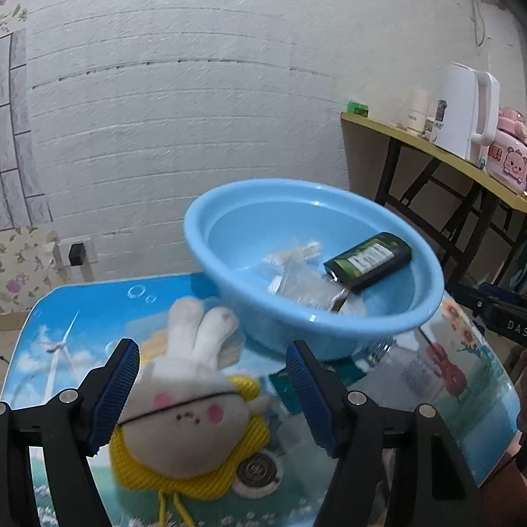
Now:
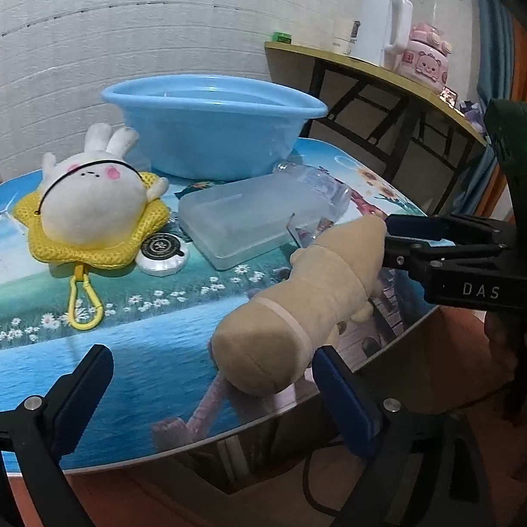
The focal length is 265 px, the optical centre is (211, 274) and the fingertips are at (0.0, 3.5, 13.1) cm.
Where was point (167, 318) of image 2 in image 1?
out of view
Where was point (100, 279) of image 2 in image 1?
[193, 501]
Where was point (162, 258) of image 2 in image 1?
[257, 485]
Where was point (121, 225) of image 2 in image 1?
[218, 457]
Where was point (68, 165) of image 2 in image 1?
[157, 394]
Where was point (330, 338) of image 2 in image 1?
out of view
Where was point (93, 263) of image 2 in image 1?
[186, 494]
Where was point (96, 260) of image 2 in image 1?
[191, 492]
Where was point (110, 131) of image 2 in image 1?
[199, 317]
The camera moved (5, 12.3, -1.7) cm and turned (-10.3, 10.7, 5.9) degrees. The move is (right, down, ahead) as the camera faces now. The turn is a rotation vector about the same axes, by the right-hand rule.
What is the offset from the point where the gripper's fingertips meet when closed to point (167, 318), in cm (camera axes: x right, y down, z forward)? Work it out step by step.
Same point in image 1: out of view, so can't triangulate
Depth by eye ≈ 15.5 cm
Right of the camera = (x - centre x) × depth / focal length = (167 - 211) × 15.5 / 265 = -2.6 cm
Down from the camera = (y - centre y) × depth / focal length = (318 - 274) × 15.5 / 265 = 2.6 cm
From the fingertips = (right, down, depth) - fingertips = (-2.6, 2.6, 15.5) - (0.0, 3.5, 13.1) = (-2.6, -0.9, 2.4) cm
Would closing now pinch that exact spot? no
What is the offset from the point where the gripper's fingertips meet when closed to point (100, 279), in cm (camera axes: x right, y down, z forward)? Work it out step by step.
Same point in image 1: (193, 501)
Lens distortion: too large to triangulate
Depth by eye ≈ 17.2 cm
Right of the camera ≈ -7.7 cm
Down from the camera ≈ 0.3 cm
From the fingertips = (right, down, depth) - fingertips = (-7.7, 0.3, 17.2) - (0.0, 3.5, 13.1) = (-7.7, -3.2, 4.1) cm
Would closing now pinch that exact spot? no
